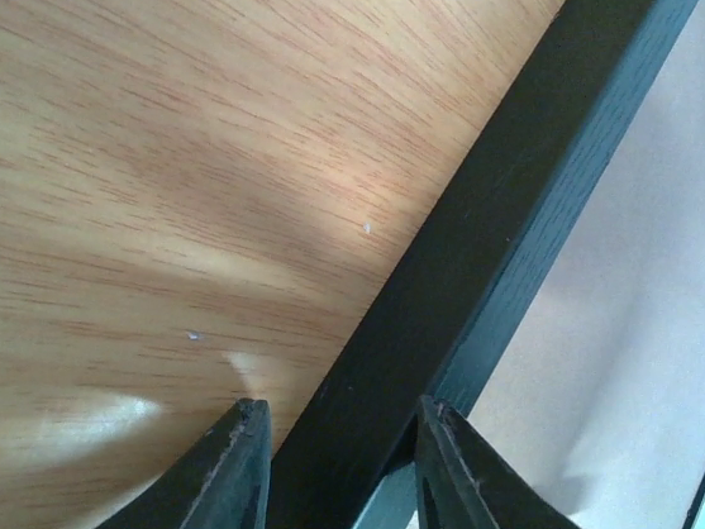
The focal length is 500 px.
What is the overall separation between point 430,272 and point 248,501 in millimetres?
57

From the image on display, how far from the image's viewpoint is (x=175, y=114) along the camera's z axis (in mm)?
74

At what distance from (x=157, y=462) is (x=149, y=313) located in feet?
0.095

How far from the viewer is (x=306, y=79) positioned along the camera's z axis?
88 mm

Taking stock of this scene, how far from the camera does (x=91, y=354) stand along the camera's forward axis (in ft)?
0.249

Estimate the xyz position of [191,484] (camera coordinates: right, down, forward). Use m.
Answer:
(-0.020, 0.028, 0.062)

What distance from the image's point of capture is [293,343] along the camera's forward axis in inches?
4.04

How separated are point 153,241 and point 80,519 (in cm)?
4.8

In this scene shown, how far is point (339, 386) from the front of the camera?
106 mm

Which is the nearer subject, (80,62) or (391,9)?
(80,62)

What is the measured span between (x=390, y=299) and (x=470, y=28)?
65mm

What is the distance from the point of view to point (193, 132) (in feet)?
0.252

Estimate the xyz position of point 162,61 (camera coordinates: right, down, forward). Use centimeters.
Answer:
(-2.8, -3.0, 7.1)

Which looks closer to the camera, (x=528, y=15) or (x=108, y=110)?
(x=108, y=110)

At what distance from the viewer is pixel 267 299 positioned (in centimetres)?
9.5

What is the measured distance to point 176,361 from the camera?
86 mm

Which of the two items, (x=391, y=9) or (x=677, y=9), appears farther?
(x=677, y=9)

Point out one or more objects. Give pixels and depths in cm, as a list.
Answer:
- black rail (495,204): 10.9 cm
